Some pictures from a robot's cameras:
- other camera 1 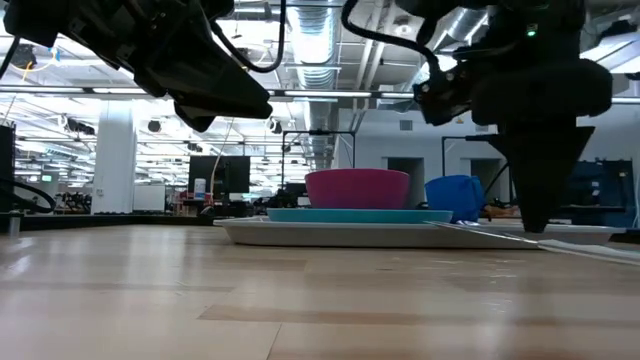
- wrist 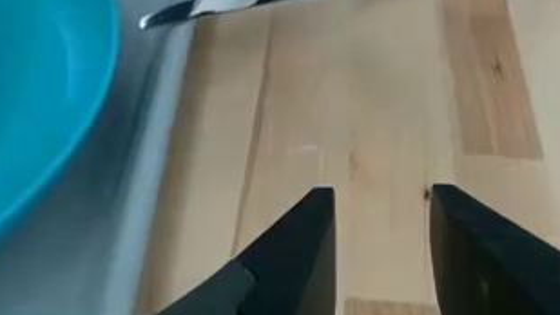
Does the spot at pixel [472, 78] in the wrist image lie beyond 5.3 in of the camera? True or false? True.
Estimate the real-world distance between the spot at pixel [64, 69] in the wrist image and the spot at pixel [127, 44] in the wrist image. Approximately 1.5 in.
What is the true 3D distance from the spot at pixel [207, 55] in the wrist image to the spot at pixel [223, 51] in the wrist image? It's about 0.3 in.
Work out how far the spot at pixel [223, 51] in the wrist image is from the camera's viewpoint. It's about 11.7 in away.
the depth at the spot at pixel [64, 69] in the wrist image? Around 10.5 in.
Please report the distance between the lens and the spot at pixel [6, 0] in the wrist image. That's 11.6 in.
